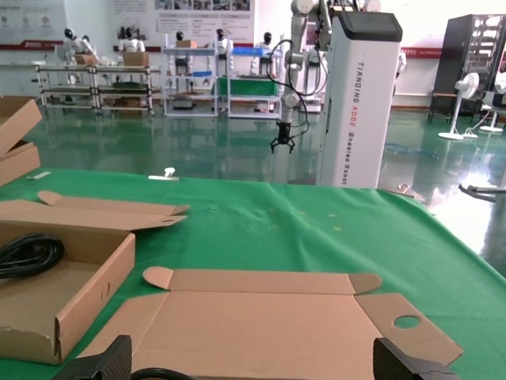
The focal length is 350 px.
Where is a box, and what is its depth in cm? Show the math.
Location: (268, 337)
Opposite edges: (100, 332), (454, 343)
Span in the image = sqrt((454 - 100)**2 + (343 - 332)**2) = 354 px
Physical span ~ 34.5 cm
Distance = focal length * physical span / span in the image = 350 * 34.5 / 354 = 34.1 cm
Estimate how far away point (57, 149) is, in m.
3.691
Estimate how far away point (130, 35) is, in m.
5.736
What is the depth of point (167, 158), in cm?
344.2
